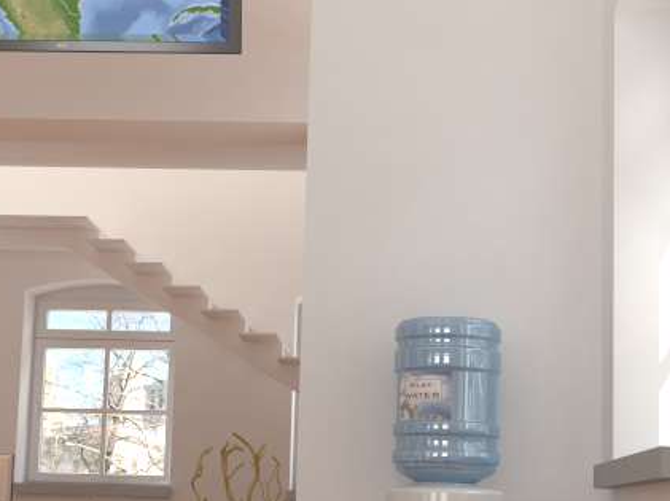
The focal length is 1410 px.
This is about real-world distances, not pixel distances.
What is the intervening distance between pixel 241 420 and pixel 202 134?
12.9ft

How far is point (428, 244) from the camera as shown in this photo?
5.34 meters

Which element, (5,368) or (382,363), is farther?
(5,368)

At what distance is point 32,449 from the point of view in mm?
12013

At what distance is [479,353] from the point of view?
190 inches

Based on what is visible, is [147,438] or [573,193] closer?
[573,193]

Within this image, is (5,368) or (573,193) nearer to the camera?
(573,193)

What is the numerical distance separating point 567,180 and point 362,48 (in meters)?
0.94

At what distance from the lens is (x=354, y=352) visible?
527 centimetres

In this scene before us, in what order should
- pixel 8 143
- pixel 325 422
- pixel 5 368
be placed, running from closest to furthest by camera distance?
pixel 325 422 < pixel 8 143 < pixel 5 368

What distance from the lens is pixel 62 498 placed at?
11.6m

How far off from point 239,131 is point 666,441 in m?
4.00

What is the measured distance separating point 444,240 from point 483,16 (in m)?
0.89

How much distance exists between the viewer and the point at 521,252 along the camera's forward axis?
17.4 feet

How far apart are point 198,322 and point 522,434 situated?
20.4ft

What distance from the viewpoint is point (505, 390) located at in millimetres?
5213

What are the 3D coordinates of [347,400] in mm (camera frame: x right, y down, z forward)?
(48, 559, 5240)

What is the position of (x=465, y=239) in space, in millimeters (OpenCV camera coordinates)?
(492, -40, 5329)

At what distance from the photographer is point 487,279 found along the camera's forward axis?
530cm

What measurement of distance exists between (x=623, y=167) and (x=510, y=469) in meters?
1.17

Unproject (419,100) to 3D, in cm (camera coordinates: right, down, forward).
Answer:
(32, -57, 544)

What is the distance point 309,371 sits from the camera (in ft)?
17.3

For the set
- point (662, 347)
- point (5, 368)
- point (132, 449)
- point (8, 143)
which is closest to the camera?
point (662, 347)
